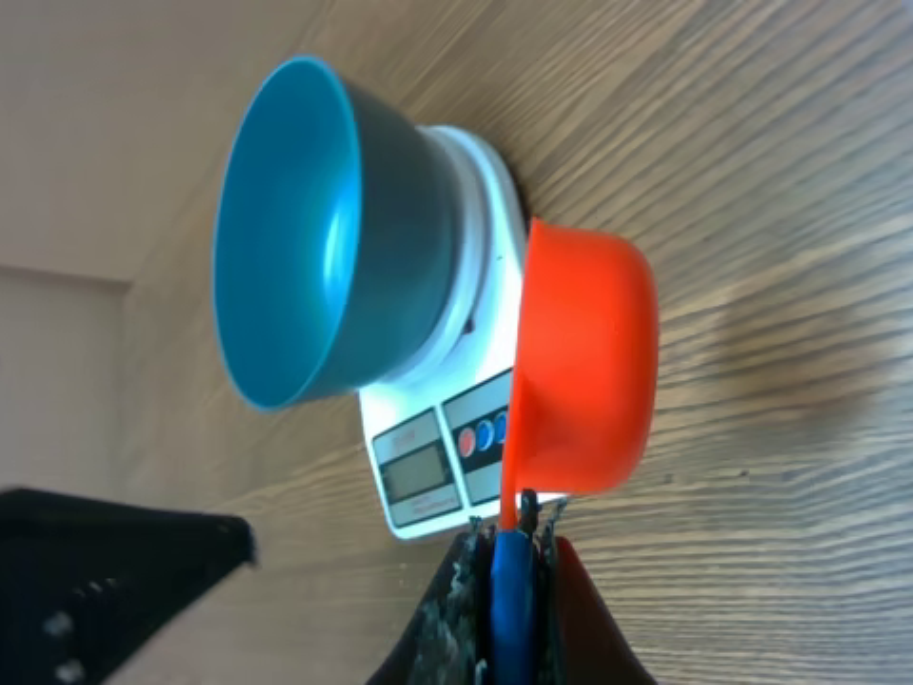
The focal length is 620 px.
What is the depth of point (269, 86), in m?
0.311
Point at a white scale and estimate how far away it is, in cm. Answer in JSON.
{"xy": [436, 402], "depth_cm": 33.1}
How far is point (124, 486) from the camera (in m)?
0.886
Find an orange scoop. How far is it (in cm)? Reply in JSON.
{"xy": [588, 305], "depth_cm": 12.3}
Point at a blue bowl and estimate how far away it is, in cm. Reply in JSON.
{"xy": [335, 221], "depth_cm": 37.3}
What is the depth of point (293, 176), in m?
0.357
